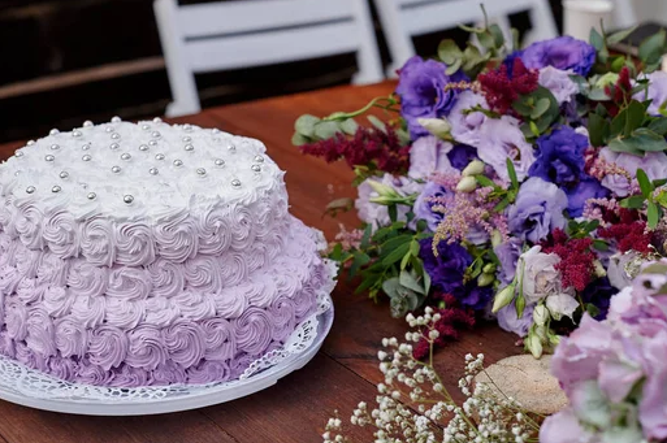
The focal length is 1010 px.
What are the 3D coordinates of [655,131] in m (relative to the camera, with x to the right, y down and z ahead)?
(0.41, -0.11, 1.29)

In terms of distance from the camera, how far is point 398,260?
134 centimetres

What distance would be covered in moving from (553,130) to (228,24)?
117 cm

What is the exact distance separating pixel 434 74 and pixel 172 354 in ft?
1.81

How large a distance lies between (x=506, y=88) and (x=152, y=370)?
0.57 metres

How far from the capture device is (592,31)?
1485 mm

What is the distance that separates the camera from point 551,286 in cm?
123

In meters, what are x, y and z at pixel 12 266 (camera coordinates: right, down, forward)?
(-0.38, 0.05, 1.18)

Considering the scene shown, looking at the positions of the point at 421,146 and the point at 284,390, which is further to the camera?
the point at 421,146

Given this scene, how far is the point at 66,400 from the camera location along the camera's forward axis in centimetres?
107

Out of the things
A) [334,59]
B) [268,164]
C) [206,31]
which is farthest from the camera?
[334,59]

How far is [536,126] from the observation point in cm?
131

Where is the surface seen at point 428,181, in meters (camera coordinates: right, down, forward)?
(0.13, -0.05, 1.36)

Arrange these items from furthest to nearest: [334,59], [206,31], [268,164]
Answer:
[334,59]
[206,31]
[268,164]

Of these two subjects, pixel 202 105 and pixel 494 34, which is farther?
pixel 202 105

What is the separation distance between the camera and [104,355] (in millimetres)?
1110

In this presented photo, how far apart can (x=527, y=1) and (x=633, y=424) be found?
2.14 m

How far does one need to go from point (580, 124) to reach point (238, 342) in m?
0.57

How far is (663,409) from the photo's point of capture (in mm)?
747

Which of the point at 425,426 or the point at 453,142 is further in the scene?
the point at 453,142

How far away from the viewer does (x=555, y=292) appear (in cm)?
123

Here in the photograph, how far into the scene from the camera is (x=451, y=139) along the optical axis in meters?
1.37

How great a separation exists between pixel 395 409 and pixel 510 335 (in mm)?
299
